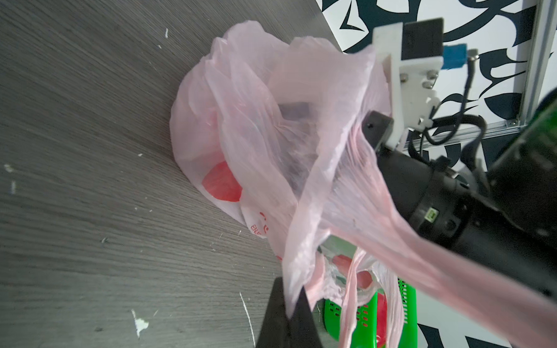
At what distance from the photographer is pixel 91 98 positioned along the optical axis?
0.16 metres

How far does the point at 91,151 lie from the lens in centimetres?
16.0

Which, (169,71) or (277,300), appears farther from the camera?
(169,71)

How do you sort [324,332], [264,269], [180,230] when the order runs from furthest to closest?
[324,332] → [264,269] → [180,230]

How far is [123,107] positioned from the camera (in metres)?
0.18

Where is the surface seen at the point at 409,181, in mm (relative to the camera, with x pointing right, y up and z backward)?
(82, -4, -128)

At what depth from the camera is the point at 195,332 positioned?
20.0 centimetres

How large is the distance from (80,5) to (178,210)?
0.549ft

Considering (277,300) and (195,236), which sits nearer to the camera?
(277,300)

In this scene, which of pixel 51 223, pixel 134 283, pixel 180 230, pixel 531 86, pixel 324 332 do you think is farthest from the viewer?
pixel 531 86

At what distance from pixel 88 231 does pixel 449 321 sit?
3.016 ft

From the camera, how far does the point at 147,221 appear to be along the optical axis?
0.18 meters

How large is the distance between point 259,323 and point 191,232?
13.9cm

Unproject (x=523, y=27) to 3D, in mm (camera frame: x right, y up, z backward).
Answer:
(599, 334, -484)

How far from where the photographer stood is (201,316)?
205 mm

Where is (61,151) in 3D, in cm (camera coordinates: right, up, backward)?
(-14.8, 1.5, -14.8)

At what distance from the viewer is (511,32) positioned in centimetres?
49.6

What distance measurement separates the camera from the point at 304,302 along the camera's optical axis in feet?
0.25

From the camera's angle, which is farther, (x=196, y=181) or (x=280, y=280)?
(x=196, y=181)

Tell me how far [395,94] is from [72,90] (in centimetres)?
23.1

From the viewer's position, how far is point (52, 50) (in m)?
0.15

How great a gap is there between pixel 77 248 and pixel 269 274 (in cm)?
19.5

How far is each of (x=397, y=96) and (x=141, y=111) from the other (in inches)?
8.19
